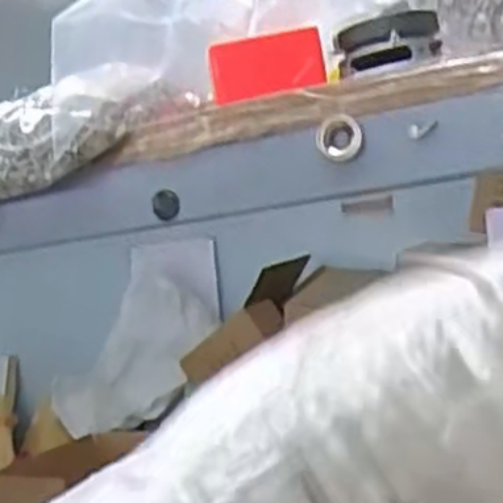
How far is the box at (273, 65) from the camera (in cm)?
41.4
